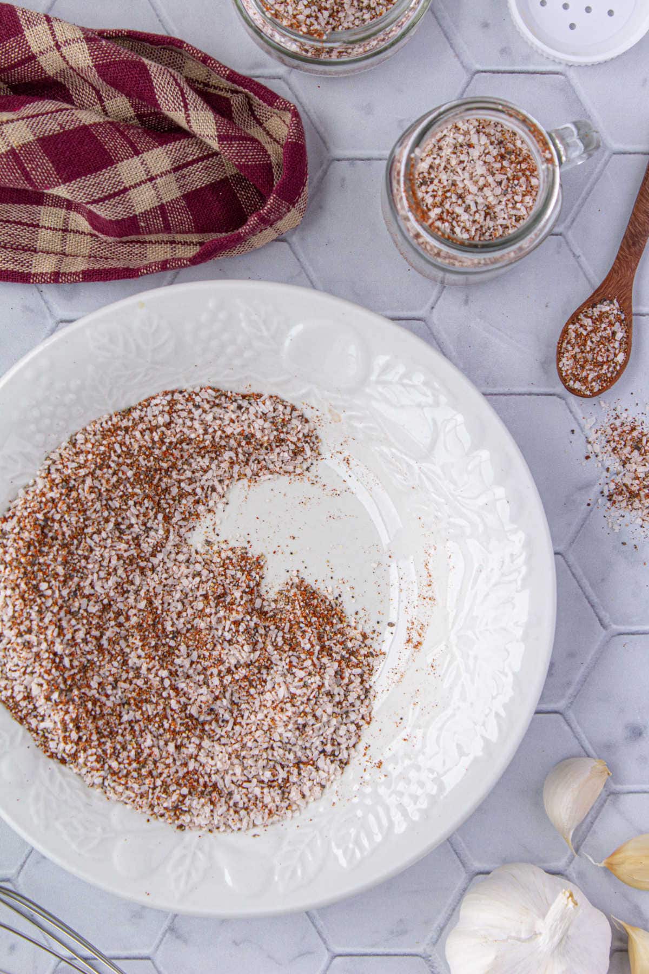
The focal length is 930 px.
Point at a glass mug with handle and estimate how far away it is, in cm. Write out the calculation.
Location: (487, 251)
Opposite edges: (397, 245), (590, 123)
Apparent size = √((590 − 397)² + (245 − 123)²) = 228 px
Real size ≈ 7.0 cm
Depth = focal length × real size ÷ apparent size = 930 × 7.0 ÷ 228 = 28.6 cm
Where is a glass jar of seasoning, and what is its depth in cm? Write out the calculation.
Location: (478, 187)
Opposite edges: (394, 242), (589, 123)
Apparent size = √((589 − 394)² + (242 − 123)²) = 228 px
Real size ≈ 7.0 cm
Depth = focal length × real size ÷ apparent size = 930 × 7.0 ÷ 228 = 28.6 cm
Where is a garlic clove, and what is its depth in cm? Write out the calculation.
Location: (573, 793)
Opposite edges: (556, 830), (589, 758)
Apparent size = √((589 − 556)² + (830 − 758)²) = 79 px
Real size ≈ 2.7 cm
Depth = focal length × real size ÷ apparent size = 930 × 2.7 ÷ 79 = 31.8 cm
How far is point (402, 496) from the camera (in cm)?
32.2
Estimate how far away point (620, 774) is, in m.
0.334
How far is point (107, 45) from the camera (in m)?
0.288
